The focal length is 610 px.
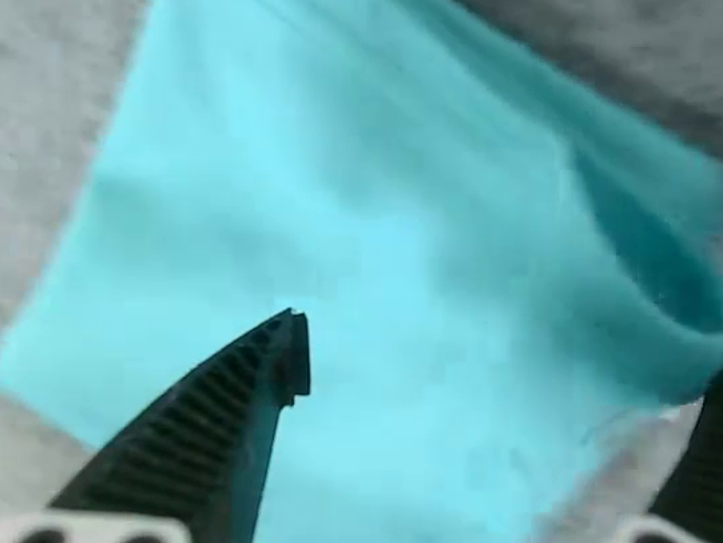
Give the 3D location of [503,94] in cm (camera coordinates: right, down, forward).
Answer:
(3.3, -4.2, 14.2)

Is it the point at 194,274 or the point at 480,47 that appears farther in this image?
the point at 194,274

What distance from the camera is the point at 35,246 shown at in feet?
0.799

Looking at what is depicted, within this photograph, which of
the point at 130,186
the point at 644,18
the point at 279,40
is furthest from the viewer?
the point at 130,186

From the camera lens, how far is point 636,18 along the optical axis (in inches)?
5.08

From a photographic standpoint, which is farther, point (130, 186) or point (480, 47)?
point (130, 186)

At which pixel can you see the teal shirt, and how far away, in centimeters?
(372,242), 17.1 centimeters

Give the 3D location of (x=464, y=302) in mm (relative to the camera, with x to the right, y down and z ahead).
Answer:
(28, 8, 163)

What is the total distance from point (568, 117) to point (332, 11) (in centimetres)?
6.5

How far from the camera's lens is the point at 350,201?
0.170m

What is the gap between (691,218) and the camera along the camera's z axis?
130mm

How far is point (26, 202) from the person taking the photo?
0.238 metres

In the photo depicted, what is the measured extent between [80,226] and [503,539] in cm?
17.6

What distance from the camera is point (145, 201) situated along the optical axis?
202mm

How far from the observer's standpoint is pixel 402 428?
0.615ft

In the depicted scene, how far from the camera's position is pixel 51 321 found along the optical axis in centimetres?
24.4

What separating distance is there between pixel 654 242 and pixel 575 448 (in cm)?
6.1

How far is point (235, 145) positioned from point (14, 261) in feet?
0.444
